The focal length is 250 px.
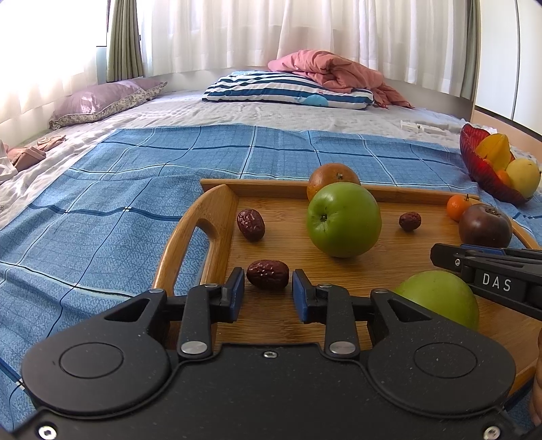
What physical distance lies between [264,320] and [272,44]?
153.8cm

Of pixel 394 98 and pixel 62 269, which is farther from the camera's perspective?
pixel 394 98

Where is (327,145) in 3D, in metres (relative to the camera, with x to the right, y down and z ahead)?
(0.107, -0.127, 0.452)

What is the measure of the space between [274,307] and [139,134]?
460 millimetres

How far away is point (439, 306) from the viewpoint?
9.2 cm

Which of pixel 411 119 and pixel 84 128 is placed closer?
pixel 84 128

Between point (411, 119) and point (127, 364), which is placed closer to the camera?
point (127, 364)

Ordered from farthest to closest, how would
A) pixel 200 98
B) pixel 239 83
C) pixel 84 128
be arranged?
pixel 200 98 → pixel 239 83 → pixel 84 128

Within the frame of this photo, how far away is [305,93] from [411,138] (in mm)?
474

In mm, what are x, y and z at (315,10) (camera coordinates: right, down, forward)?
(269, -1205, 1125)

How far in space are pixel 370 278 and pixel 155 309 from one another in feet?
0.51

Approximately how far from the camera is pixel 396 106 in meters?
1.17

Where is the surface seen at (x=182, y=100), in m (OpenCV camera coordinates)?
(-0.415, -0.540, 1.069)

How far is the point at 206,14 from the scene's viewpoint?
3.719 feet

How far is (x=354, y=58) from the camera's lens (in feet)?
4.21

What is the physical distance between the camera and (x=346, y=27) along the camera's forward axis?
118.2cm

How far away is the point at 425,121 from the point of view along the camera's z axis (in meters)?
0.83

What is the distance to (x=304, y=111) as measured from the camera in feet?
2.64

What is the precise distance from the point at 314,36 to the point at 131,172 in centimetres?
142.2

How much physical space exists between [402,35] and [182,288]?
5.860ft

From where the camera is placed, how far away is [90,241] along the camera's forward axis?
0.21 metres

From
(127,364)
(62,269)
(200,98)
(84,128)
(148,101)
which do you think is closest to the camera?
(127,364)

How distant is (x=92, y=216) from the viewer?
0.795 ft
